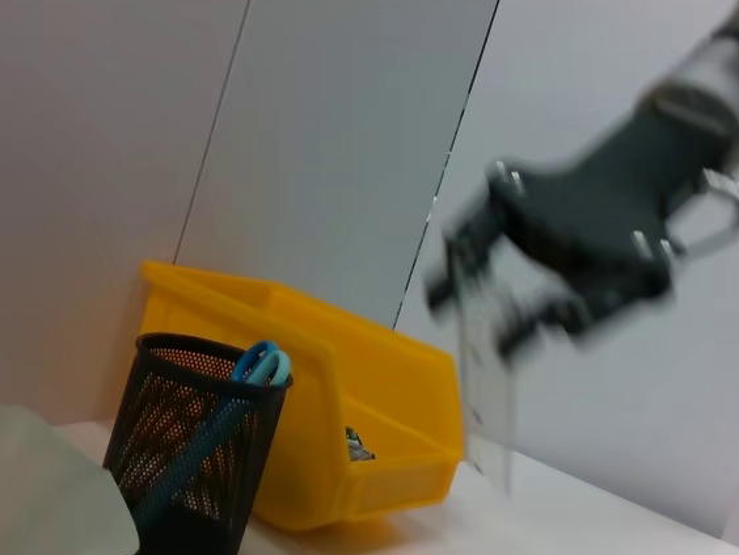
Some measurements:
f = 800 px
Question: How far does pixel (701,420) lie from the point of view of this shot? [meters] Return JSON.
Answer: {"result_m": 0.808}

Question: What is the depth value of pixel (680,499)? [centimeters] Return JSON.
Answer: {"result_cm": 81.1}

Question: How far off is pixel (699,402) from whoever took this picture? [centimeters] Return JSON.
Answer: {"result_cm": 81.0}

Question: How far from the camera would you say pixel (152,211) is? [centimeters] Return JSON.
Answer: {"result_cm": 55.7}

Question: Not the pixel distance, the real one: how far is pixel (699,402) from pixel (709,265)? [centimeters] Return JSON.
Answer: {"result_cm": 13.8}

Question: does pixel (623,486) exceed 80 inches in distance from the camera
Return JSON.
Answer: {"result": false}

